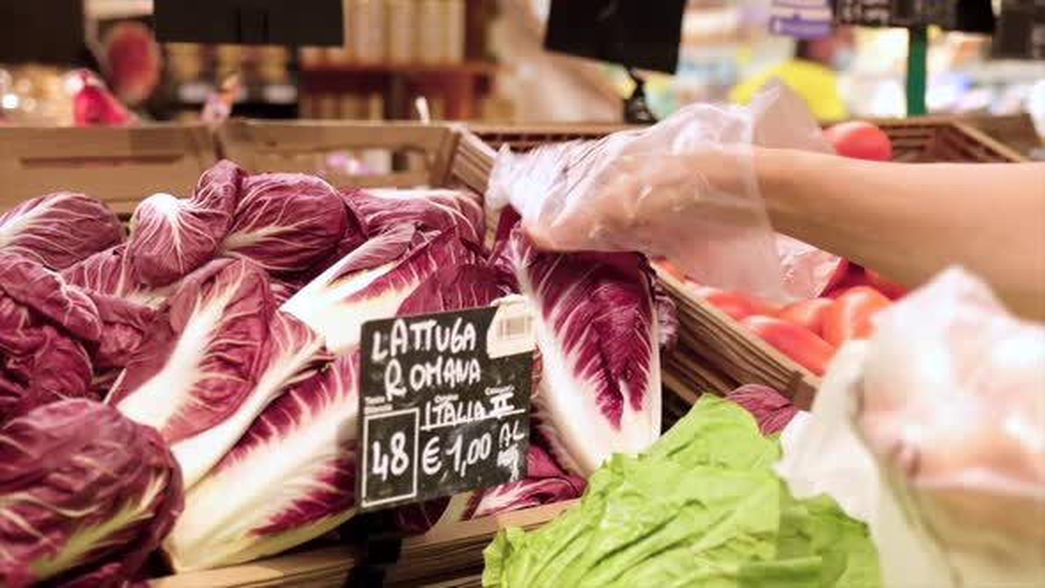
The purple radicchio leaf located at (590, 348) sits 46 inches from the camera.
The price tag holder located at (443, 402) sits 39 inches from the camera.
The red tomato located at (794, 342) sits 53 inches from the camera.
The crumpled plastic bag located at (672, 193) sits 45 inches from the camera.
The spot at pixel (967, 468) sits 31 inches from the camera.
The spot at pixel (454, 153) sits 59 inches from the camera.
